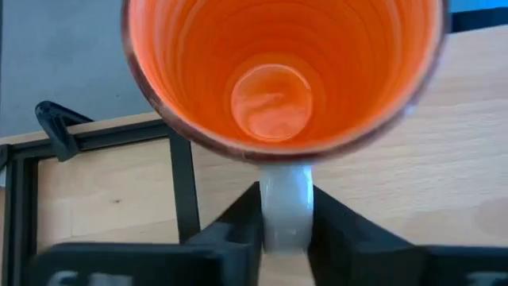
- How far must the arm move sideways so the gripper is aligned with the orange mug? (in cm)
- Best guess: 0.3cm to the right.
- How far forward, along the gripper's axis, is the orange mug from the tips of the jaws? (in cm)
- The orange mug is 4.8cm ahead.
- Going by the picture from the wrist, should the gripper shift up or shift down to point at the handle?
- Head up to aim at the handle.
